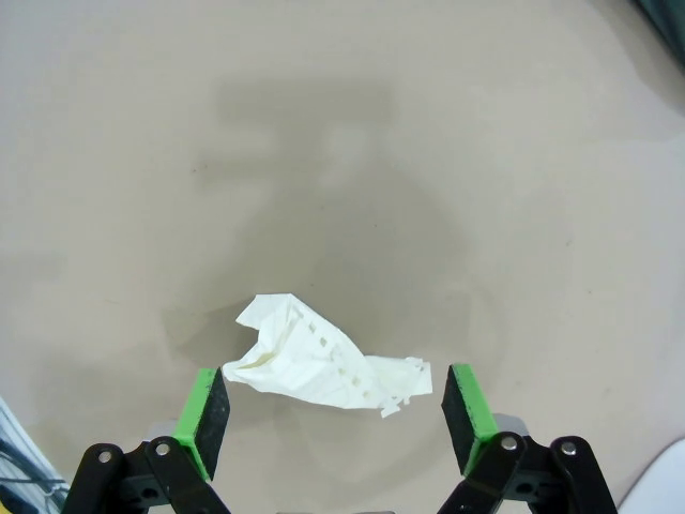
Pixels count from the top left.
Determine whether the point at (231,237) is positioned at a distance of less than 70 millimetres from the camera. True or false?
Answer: False.
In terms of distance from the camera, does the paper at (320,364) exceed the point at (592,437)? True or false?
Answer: False.
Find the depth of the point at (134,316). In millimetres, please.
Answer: The camera is 177 millimetres from the point at (134,316).
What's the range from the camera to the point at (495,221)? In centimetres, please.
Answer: It's 18 centimetres away.
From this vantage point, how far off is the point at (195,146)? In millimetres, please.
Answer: The depth is 160 millimetres.
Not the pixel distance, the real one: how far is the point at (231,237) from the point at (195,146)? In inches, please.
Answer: It's about 2 inches.
